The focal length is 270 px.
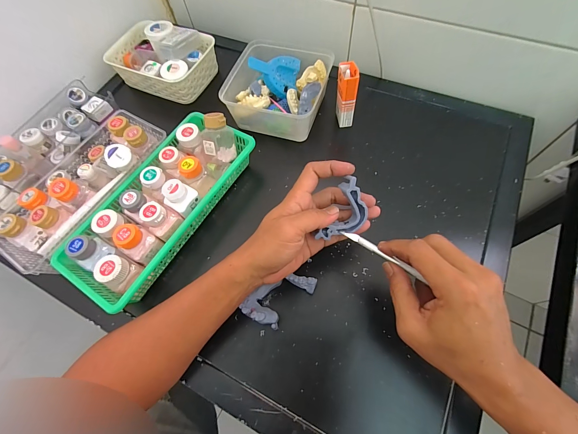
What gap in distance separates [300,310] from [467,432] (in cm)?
21.8

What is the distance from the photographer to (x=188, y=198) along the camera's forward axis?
0.39 m

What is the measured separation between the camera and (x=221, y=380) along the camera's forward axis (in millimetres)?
334

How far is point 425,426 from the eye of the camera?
0.30 meters

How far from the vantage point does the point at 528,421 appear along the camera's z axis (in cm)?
20.4

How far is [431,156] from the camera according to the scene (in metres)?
0.45

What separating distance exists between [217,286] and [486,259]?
353 mm

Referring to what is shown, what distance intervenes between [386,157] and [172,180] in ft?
1.10

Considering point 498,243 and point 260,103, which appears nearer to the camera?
point 498,243

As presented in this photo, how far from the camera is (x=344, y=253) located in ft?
1.28

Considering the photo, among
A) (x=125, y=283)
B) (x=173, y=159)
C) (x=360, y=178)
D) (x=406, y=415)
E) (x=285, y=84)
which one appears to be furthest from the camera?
(x=285, y=84)

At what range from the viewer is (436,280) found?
226 millimetres

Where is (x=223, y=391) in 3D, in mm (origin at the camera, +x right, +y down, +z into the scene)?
(-79, 209, 328)

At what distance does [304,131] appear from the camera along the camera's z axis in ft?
1.52

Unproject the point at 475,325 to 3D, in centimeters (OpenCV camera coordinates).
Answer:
(14.5, 8.4, 21.3)

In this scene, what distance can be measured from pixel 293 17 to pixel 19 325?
1.03 meters

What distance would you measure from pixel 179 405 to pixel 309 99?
0.54 meters

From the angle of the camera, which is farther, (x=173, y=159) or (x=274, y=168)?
(x=274, y=168)

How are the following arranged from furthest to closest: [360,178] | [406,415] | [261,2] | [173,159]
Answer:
[261,2] → [360,178] → [173,159] → [406,415]

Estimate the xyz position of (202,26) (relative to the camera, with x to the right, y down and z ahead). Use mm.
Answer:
(-217, -478, 686)

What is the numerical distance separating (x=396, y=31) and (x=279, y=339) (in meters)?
0.53

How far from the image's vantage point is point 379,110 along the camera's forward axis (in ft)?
1.62

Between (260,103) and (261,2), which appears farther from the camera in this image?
(261,2)
